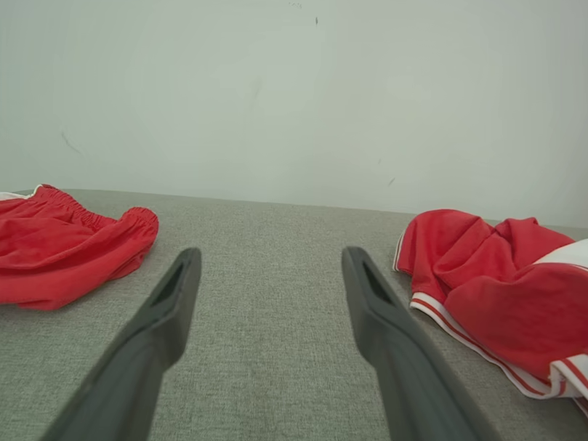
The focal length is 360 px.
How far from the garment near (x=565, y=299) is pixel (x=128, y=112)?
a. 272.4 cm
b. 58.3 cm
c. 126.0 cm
b. 58.3 cm
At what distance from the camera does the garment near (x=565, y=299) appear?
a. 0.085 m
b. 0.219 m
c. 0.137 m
b. 0.219 m
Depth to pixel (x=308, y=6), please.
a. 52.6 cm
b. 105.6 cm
a. 52.6 cm
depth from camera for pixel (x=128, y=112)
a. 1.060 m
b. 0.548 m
b. 0.548 m
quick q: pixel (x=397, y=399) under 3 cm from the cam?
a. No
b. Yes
a. No
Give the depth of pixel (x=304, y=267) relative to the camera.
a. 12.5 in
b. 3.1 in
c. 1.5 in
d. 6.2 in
a. 12.5 in
